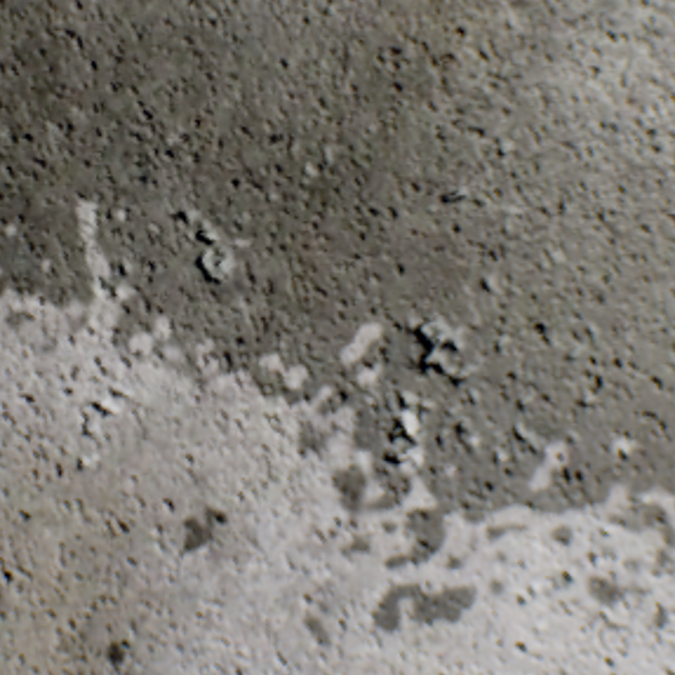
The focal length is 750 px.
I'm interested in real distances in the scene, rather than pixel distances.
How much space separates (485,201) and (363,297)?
134 mm

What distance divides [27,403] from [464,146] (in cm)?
44

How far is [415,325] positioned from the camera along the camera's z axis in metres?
0.69

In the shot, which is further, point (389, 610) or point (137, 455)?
point (389, 610)

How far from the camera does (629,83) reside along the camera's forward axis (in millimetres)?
686

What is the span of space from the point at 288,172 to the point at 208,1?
6.6 inches

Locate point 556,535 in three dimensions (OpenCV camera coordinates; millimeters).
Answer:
(175, 158, 731)

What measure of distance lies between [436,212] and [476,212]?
1.3 inches

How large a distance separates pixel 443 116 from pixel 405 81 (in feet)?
0.15

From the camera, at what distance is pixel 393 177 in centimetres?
67

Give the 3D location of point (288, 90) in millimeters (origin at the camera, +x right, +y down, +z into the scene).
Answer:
(-42, -217, 640)

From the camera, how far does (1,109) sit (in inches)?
23.7

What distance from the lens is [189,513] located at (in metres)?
0.68

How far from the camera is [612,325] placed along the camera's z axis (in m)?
0.72

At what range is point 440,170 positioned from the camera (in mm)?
672

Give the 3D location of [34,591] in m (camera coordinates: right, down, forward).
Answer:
(-0.27, 0.22, 0.66)

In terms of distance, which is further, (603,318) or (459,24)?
(603,318)

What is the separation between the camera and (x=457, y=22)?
2.15ft

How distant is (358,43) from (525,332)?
11.3 inches

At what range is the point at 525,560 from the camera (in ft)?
2.40

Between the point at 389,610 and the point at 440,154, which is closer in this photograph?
the point at 440,154
